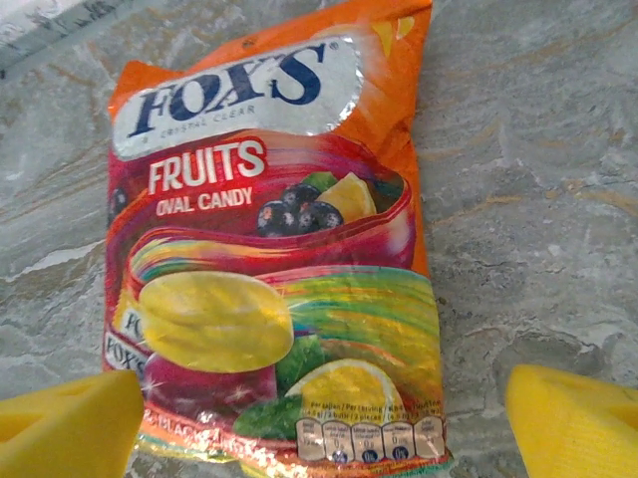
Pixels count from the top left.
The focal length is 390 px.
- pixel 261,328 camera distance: 4.5 in
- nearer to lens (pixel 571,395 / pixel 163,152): pixel 571,395
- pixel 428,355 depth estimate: 4.1 in
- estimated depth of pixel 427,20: 4.5 in
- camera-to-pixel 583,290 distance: 4.5 in
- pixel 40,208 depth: 7.8 in
